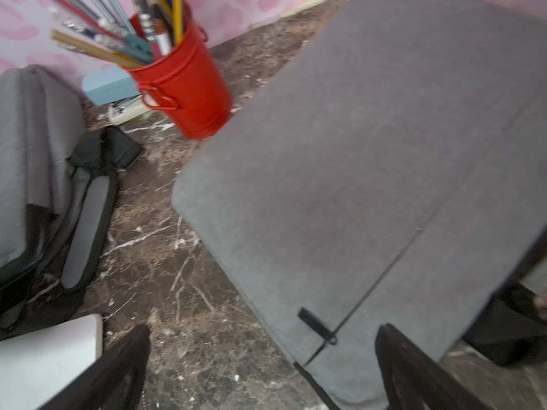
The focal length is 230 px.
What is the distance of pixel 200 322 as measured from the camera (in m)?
0.253

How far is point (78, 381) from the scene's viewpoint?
0.062 meters

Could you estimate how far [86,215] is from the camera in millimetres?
322

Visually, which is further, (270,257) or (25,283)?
(25,283)

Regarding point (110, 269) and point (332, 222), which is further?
point (110, 269)

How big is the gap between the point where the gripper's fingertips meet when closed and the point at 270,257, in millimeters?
134

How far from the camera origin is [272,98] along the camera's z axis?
283 mm

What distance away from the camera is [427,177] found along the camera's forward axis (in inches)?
8.90

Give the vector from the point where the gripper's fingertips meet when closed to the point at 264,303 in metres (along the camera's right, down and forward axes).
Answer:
(-0.005, 0.036, 0.124)

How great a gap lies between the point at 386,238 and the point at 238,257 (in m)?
0.142

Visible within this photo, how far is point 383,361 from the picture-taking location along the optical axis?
9.3cm

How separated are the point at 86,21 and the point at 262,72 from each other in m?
0.214

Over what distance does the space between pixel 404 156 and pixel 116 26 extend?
0.308 meters

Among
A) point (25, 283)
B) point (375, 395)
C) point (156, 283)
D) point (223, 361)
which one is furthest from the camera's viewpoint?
point (25, 283)

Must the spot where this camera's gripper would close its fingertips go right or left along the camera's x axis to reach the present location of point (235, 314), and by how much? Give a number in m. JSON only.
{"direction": "left", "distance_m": 0.038}

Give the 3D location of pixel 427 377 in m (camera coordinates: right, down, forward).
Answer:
(0.045, 0.047, 0.070)

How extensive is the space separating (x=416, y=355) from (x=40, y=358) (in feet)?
1.316

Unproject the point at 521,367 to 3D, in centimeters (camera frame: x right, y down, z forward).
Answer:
(20.1, 12.3, 19.7)

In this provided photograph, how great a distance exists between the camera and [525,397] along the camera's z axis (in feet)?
0.630

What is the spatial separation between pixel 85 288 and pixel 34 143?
0.205 metres

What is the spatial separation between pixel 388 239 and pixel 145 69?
285mm

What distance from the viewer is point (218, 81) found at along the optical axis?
1.006 feet

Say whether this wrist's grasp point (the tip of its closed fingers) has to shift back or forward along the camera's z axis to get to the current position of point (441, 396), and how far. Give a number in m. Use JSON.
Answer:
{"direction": "back", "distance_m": 0.031}

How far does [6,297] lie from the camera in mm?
296

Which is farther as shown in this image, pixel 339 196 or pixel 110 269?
pixel 110 269

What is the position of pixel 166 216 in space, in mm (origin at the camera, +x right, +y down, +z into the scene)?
(-146, 14, 305)

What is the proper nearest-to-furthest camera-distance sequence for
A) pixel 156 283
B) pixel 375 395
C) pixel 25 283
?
pixel 375 395, pixel 156 283, pixel 25 283
